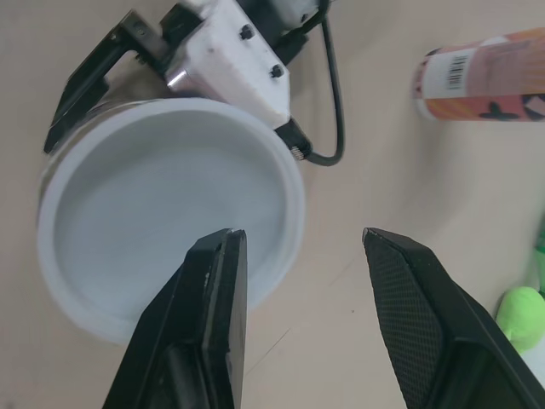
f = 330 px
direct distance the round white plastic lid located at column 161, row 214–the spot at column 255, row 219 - 30 mm
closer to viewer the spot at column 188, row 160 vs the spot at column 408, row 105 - The spot at column 188, row 160
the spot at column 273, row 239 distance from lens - 111 mm
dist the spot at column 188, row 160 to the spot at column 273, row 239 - 37 mm
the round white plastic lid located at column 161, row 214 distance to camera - 102 mm
